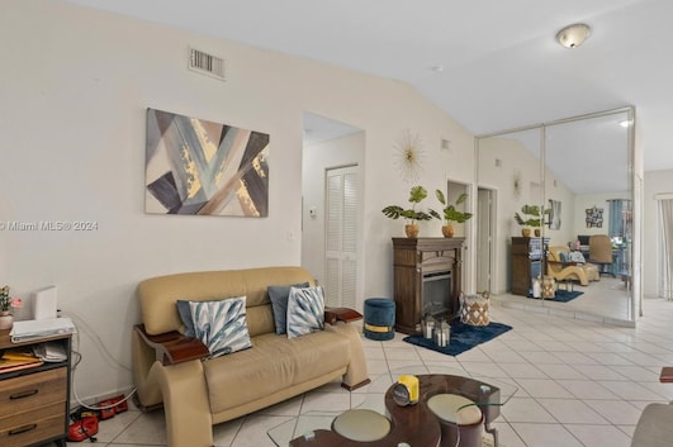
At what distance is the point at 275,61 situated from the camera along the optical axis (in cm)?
335

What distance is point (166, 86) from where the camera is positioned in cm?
271

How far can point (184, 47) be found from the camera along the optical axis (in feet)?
9.20

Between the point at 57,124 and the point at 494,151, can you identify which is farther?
the point at 494,151

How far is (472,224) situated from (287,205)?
365 cm

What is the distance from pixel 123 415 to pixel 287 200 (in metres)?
2.13

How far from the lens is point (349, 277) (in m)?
4.42

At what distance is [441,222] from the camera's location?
5247 mm

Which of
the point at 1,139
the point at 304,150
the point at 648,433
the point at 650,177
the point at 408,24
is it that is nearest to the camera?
the point at 648,433

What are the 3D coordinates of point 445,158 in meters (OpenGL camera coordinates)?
(1.72, 1.02, -5.34)

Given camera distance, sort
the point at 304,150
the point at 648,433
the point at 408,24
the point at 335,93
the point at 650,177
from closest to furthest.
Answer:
the point at 648,433, the point at 408,24, the point at 335,93, the point at 304,150, the point at 650,177

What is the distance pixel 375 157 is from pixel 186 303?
286cm

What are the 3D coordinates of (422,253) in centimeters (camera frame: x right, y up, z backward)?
(106, -37, -413)

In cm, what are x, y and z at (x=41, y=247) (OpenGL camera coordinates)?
(-192, -16, -224)

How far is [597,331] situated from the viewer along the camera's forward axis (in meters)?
4.22

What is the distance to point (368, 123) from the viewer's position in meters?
4.24

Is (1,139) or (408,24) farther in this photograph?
(408,24)

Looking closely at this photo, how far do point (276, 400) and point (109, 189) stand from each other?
190cm

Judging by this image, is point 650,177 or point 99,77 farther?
point 650,177

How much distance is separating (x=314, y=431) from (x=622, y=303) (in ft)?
16.0

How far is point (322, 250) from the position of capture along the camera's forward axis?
4836 millimetres

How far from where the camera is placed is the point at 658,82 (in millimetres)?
3802

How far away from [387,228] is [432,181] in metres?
1.21
